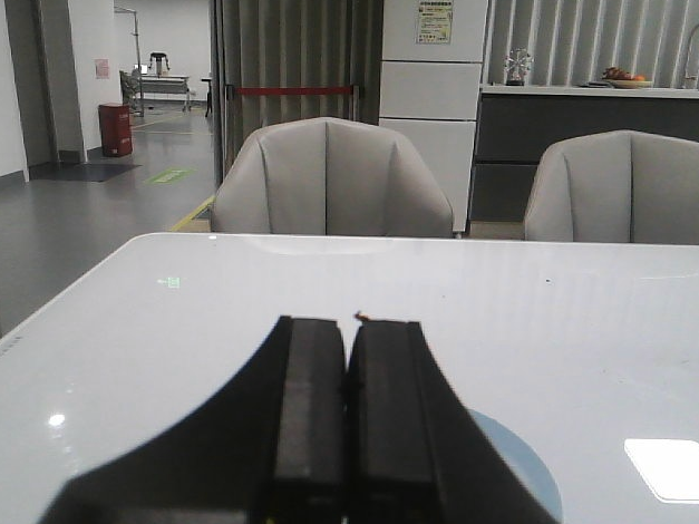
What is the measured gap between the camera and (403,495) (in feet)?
0.237

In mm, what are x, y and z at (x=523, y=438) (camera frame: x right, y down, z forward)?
(135, 136, 433)

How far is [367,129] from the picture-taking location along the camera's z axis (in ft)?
3.878

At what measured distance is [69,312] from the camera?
621mm

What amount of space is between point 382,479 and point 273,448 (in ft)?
0.050

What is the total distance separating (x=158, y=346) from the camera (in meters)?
0.553

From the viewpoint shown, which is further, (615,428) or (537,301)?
(537,301)

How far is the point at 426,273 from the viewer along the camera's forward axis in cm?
76.5

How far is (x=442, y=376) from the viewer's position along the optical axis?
3.81 inches

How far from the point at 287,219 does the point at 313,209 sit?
0.065 metres

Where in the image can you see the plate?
(517, 466)

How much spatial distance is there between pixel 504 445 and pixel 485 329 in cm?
21.0

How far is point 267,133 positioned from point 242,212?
19.7cm

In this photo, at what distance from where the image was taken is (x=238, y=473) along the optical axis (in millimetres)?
68

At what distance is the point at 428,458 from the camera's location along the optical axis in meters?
0.077

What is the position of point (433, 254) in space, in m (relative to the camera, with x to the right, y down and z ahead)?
(0.129, -0.011, 0.844)

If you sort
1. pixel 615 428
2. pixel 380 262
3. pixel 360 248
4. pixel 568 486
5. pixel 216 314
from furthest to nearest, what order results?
pixel 360 248, pixel 380 262, pixel 216 314, pixel 615 428, pixel 568 486

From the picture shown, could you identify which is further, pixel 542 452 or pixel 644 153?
pixel 644 153
